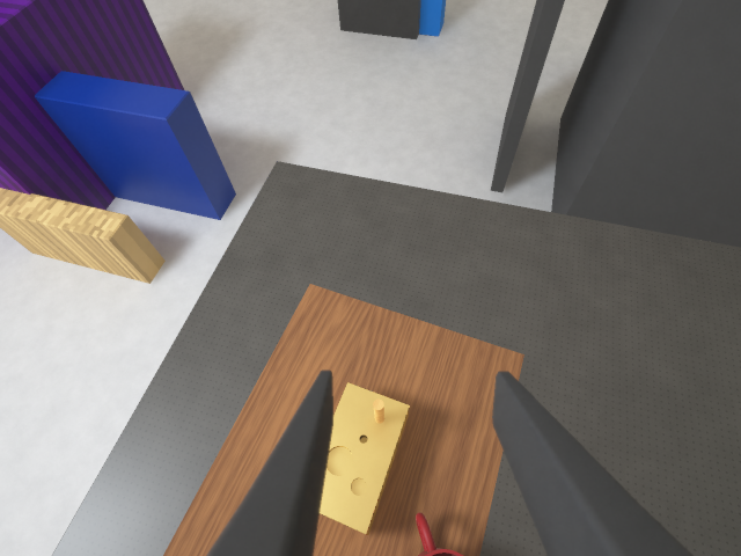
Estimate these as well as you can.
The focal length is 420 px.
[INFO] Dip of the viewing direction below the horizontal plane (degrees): 58
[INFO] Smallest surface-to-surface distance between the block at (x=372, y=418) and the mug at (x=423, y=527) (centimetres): 4.4
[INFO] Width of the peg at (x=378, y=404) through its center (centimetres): 1.2
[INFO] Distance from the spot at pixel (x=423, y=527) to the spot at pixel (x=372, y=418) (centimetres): 12.6
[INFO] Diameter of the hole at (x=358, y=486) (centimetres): 1.8
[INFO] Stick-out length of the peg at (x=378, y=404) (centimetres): 6.2
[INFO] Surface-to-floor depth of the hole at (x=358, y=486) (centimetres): 0.6
